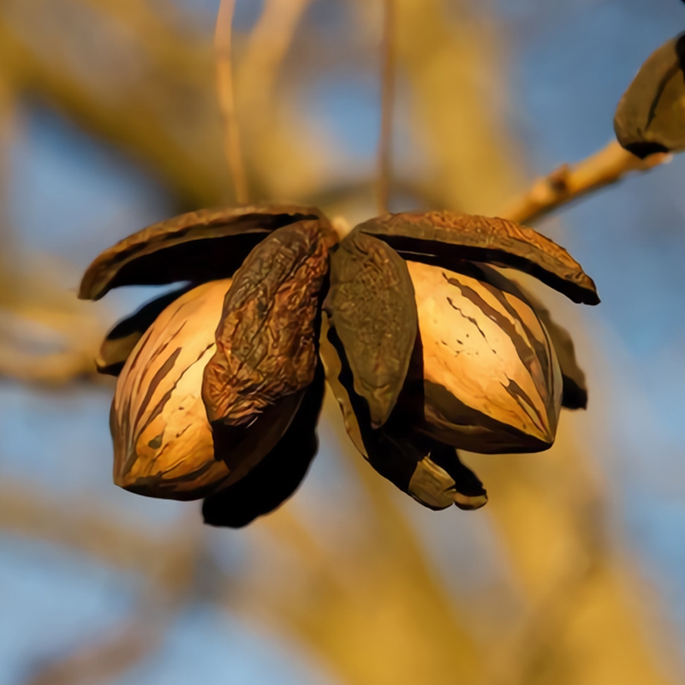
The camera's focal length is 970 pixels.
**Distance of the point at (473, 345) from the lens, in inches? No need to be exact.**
6 in.

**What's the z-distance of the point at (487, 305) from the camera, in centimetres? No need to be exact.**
14 cm.

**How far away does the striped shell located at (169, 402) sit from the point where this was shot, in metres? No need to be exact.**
0.14 m.

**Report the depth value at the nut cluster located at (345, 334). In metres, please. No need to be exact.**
0.14 m.

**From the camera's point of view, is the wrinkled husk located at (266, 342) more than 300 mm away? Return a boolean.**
False

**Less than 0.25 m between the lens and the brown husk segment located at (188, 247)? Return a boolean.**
True

